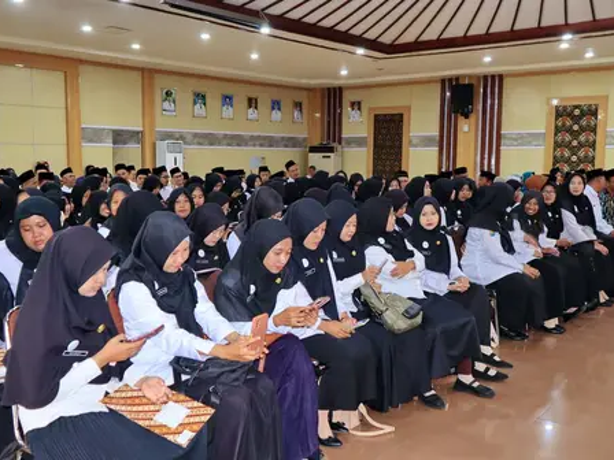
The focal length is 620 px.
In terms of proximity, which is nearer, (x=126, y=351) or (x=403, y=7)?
(x=126, y=351)

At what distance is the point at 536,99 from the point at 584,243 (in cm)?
819

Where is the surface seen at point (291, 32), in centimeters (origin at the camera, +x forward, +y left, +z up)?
(923, 24, 296)

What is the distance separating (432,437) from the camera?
3.53 meters

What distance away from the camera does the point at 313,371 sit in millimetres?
3012

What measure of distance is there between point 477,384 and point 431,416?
1.95 feet

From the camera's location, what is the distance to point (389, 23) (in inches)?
371

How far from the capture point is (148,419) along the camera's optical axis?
87.4 inches

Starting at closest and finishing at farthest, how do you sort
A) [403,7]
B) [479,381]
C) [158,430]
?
[158,430] → [479,381] → [403,7]

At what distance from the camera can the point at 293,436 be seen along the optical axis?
2.93 m

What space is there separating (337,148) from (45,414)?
14.4 meters

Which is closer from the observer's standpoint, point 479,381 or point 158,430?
point 158,430

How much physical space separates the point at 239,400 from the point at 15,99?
10.1 m

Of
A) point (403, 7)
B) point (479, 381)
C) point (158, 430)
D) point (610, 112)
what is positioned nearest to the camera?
point (158, 430)

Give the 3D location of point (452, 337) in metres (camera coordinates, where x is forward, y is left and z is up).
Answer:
(4.04, -0.94, -0.70)

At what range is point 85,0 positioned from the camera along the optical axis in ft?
24.5

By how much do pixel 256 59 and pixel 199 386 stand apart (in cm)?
1034

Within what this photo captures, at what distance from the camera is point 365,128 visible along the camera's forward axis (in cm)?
1624

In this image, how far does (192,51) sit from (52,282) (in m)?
9.66

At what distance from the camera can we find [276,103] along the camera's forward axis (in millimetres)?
15764

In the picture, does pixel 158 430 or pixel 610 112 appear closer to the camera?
pixel 158 430

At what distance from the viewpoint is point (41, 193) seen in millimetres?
5707

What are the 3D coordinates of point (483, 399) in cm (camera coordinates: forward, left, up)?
(411, -116, -111)
